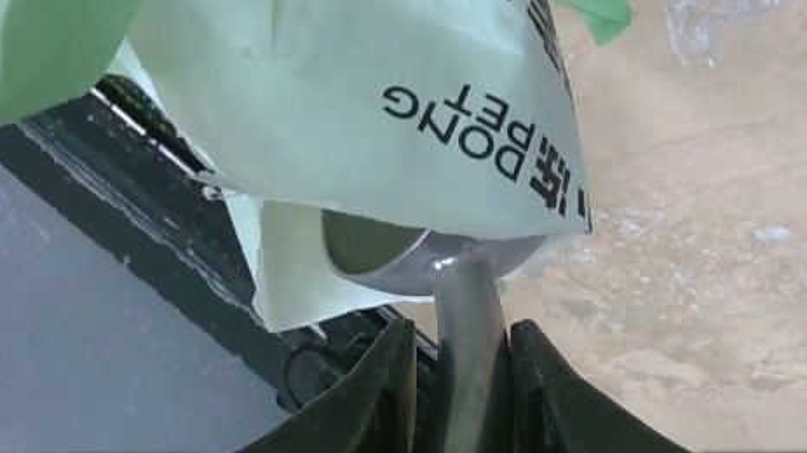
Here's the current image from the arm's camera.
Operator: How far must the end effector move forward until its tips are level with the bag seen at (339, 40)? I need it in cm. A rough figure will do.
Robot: 3
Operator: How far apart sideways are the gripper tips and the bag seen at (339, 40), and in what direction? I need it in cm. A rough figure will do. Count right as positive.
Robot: -2
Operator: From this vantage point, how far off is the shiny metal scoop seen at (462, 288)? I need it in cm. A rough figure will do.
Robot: 14
